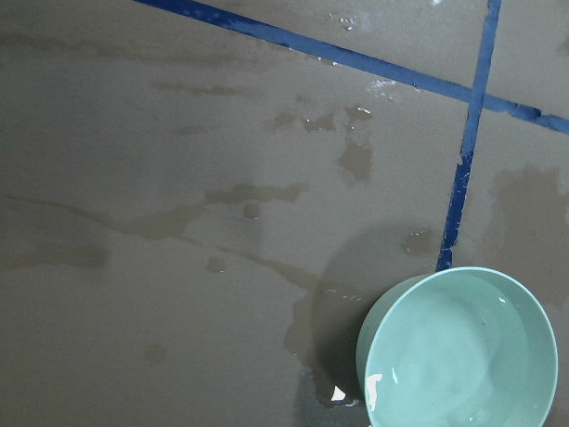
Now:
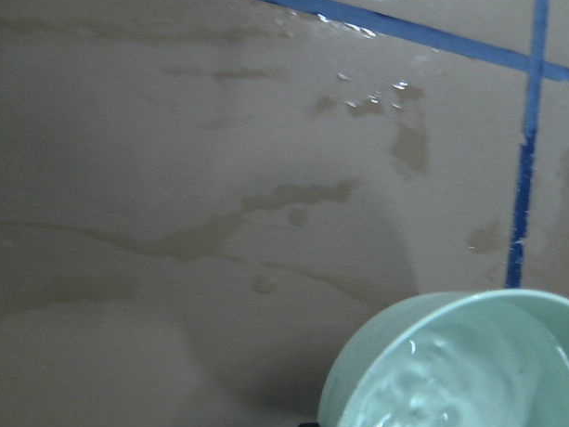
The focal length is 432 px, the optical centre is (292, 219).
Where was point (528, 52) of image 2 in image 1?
[471, 85]
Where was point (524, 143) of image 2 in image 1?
[461, 163]
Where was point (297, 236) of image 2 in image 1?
[251, 226]
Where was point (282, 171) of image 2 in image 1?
[243, 172]
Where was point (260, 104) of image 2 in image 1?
[228, 116]
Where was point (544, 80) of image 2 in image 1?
[484, 110]
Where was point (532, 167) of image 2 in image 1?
[466, 184]
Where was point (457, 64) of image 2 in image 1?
[404, 92]
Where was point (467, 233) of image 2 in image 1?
[401, 237]
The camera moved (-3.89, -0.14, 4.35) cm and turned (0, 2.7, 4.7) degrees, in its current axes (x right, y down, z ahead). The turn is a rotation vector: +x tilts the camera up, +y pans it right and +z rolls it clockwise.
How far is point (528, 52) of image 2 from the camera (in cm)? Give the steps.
Same point in image 1: (471, 85)
Lens distortion: small
Without the rotation = (471, 85) rotated by (0, -2.7, -4.7) degrees = (436, 74)
Disparity in x = 436 - 528 = -92 px
Pixels from centre = 436 - 292 = 144 px
Depth = (focal length * move right - pixels from centre * move ahead) / disparity = (432 * (-3.89) - 144 * 4.35) / (-92) = (-1680.48 - 626.4) / (-92) = -2306.88 / (-92) = 25.1 cm
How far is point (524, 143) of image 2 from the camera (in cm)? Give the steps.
Same point in image 1: (461, 163)
Lens distortion: small
Without the rotation = (461, 163) rotated by (0, -2.7, -4.7) degrees = (433, 151)
Disparity in x = 433 - 524 = -91 px
Pixels from centre = 433 - 292 = 141 px
Depth = (focal length * move right - pixels from centre * move ahead) / disparity = (432 * (-3.89) - 141 * 4.35) / (-91) = (-1680.48 - 613.35) / (-91) = -2293.83 / (-91) = 25.2 cm
